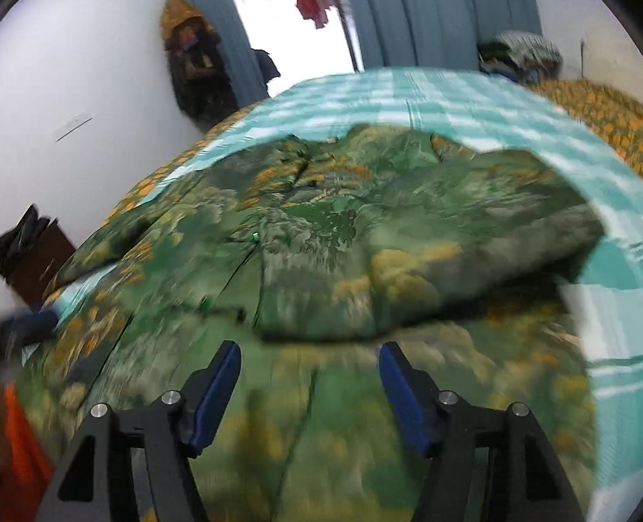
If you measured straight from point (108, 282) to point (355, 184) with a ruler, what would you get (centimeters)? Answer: around 34.4 centimeters
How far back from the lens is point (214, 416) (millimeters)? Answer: around 69 millimeters
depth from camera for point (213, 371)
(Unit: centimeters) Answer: around 8.1 centimeters
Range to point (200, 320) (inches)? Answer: around 6.9 inches
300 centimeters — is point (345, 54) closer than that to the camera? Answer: yes
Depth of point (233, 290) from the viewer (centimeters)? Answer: around 19.1 centimeters
